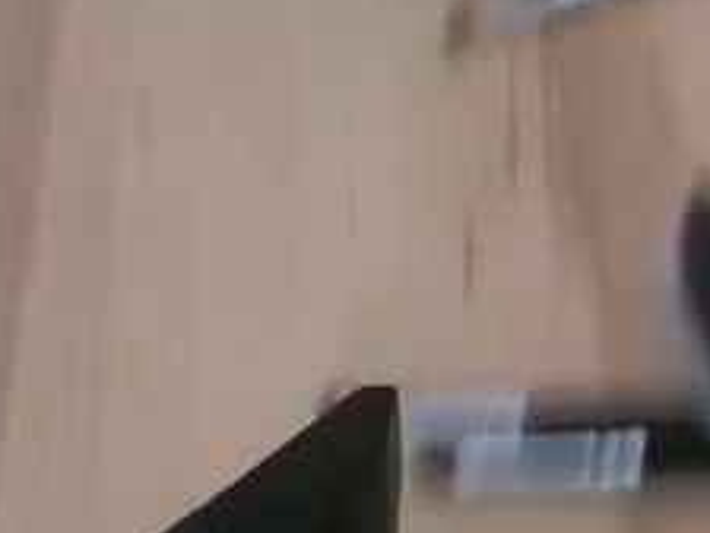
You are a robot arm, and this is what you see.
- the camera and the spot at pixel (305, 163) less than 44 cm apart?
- Yep.
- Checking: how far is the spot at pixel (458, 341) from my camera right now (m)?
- ~0.180 m.
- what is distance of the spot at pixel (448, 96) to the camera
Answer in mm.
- ~203 mm.
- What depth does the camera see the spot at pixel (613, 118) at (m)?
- ~0.189 m.
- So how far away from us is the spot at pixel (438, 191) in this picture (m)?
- ~0.194 m.
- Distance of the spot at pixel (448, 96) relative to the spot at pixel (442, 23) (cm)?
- ~1.8 cm.
